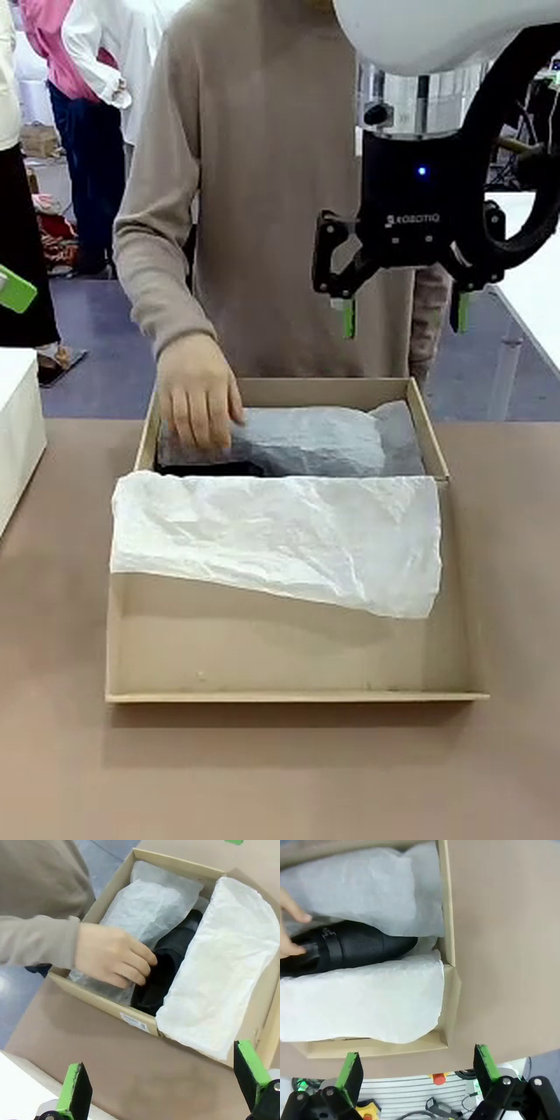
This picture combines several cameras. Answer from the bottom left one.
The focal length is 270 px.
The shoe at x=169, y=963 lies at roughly 46.0 centimeters from the camera.
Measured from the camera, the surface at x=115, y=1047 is 50.8 centimeters away.
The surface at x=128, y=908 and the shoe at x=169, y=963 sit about 12.7 centimeters from each other.
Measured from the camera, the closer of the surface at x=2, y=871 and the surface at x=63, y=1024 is the surface at x=2, y=871.
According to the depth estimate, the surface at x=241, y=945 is 42.3 centimeters from the camera.
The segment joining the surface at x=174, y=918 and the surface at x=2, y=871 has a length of 34.4 centimeters.
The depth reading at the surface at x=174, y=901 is 48.1 centimeters.
